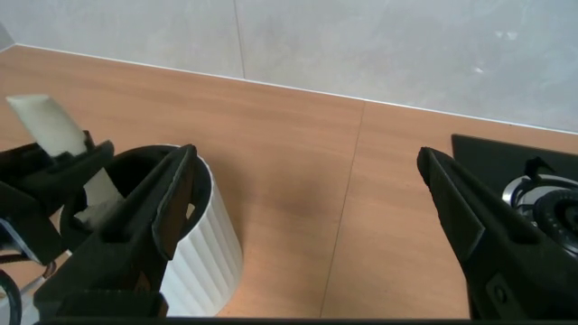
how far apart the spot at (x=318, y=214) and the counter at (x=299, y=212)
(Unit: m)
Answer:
0.034 m.
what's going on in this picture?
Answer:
a gripper is reaching over a brown surface, with a ribbed white container with a dark rim and a pale object sticking out of it on the left, a black burner-like thing on the right, and a pale grey wall behind.
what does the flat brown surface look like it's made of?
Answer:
wood or wood-look laminate
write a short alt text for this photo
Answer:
a gripper's black jaws over a wood-look surface, with a white ribbed container on the left and part of a black stove-like object on the right.
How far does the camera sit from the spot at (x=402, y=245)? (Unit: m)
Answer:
0.484 m.
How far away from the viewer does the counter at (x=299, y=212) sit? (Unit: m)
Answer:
0.533 m.
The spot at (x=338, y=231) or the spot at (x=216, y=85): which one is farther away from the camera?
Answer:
The spot at (x=216, y=85).
